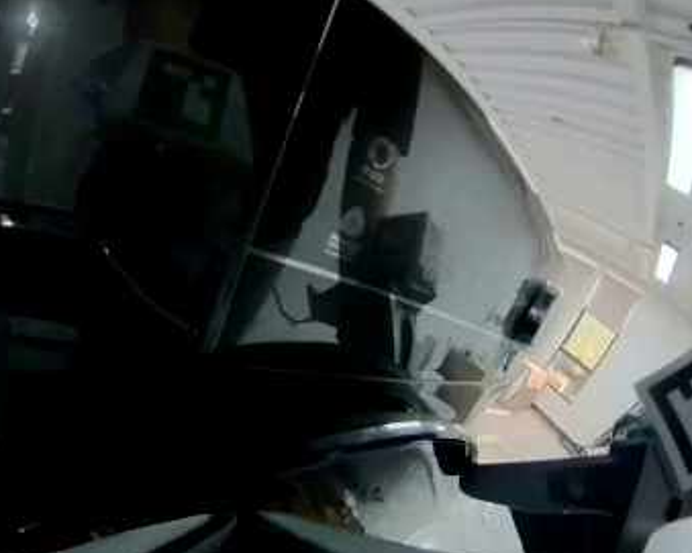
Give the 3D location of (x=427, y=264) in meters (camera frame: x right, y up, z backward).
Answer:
(0.036, 0.006, -0.144)

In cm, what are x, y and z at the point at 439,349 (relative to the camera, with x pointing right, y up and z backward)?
(5.8, -4.2, -18.9)

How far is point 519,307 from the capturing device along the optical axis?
0.803 feet

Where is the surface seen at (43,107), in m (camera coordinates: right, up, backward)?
(-0.060, 0.044, -0.046)

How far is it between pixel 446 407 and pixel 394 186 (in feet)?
0.65

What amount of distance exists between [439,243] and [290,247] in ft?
0.24

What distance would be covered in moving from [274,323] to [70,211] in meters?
0.08

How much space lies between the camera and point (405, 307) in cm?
14.8

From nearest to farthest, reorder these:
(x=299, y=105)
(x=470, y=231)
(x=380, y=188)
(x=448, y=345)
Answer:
(x=299, y=105)
(x=380, y=188)
(x=470, y=231)
(x=448, y=345)

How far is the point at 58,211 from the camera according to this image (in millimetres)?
66

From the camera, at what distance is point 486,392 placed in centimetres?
30.5

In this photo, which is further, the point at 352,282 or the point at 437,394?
the point at 437,394

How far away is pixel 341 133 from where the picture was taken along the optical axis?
3.76 inches

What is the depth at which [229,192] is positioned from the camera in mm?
81

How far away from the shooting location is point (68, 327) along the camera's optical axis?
0.232ft

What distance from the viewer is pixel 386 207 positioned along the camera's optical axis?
0.12 metres

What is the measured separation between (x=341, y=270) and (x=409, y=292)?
0.04 metres

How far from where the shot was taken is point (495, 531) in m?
1.55

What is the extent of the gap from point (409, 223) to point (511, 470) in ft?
0.54

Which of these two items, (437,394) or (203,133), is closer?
(203,133)

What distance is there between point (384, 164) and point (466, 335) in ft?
0.44

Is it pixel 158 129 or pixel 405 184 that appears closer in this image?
pixel 158 129

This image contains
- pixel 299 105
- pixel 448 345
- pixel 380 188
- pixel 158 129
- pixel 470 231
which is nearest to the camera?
pixel 158 129
